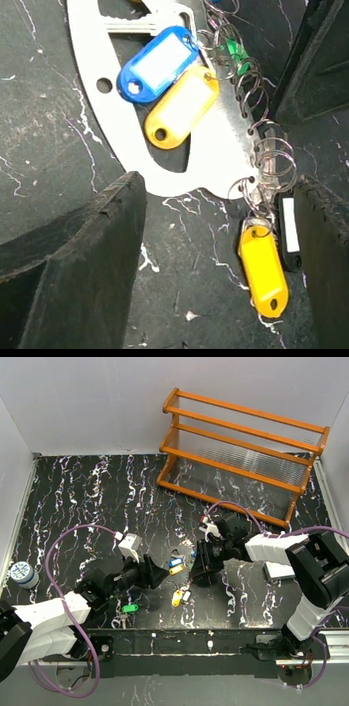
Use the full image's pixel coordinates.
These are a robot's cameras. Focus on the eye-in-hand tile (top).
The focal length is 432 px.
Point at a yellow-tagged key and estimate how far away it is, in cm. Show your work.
Pixel: (182, 106)
Endpoints: (165, 92), (198, 122)
Span in the image = sqrt((198 - 165)^2 + (122 - 92)^2) = 45 px
Actual span ≈ 2.2 cm
Depth = focal length * actual span / span in the image = 432 * 2.2 / 45 = 21.1 cm
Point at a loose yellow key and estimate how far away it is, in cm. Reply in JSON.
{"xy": [263, 259], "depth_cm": 22.6}
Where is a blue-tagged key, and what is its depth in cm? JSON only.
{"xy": [157, 64], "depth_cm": 21.0}
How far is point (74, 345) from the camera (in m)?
0.080
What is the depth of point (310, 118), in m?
0.228
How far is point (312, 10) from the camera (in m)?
0.234
